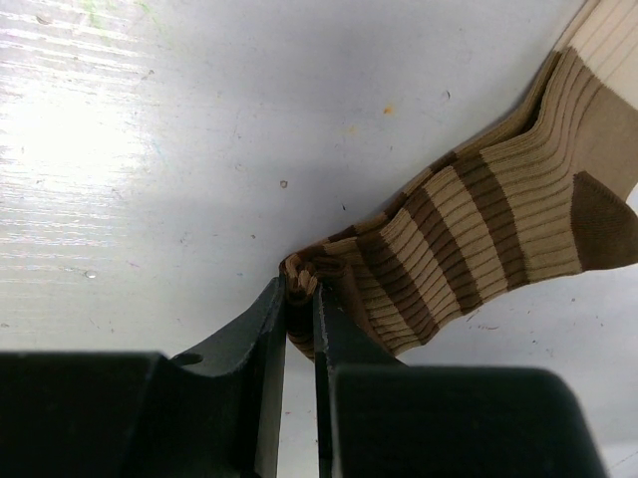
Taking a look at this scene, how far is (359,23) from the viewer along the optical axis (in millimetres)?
116

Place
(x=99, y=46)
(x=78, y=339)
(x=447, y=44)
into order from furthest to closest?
1. (x=78, y=339)
2. (x=447, y=44)
3. (x=99, y=46)

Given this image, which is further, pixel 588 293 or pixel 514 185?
pixel 588 293

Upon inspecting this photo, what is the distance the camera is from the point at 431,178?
0.481 ft

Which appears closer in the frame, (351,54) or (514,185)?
(351,54)

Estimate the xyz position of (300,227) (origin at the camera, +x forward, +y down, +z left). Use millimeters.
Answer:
(148, -5, 6)

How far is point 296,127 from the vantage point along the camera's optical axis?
12.8 centimetres

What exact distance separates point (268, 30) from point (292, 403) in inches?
6.67

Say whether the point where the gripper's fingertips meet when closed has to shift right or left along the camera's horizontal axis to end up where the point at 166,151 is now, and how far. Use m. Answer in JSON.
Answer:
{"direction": "left", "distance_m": 0.041}

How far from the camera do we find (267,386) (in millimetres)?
79

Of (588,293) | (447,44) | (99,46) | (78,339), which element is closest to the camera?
(99,46)

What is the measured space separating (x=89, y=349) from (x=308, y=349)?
0.09m

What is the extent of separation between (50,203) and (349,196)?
0.326 feet

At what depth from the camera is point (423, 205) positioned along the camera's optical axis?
0.493 ft

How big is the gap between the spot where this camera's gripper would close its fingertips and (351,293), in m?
0.02

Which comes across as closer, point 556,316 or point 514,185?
point 514,185

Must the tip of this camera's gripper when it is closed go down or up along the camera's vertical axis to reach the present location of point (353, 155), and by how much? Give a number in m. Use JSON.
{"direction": "up", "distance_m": 0.048}

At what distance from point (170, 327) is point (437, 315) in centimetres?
11.6

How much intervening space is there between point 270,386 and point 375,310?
91mm

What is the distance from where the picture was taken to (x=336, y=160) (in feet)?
0.45

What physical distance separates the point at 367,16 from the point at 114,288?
4.95 inches

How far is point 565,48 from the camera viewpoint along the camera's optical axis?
13.5cm

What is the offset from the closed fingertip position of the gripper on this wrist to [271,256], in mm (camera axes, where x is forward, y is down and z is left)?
(2, -12, 12)

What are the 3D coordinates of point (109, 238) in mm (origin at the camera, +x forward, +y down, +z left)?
(132, -1, 71)

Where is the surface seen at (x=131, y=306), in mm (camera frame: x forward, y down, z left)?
(147, 25, 71)

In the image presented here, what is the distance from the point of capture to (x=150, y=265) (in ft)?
0.46

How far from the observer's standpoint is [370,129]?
13.5cm
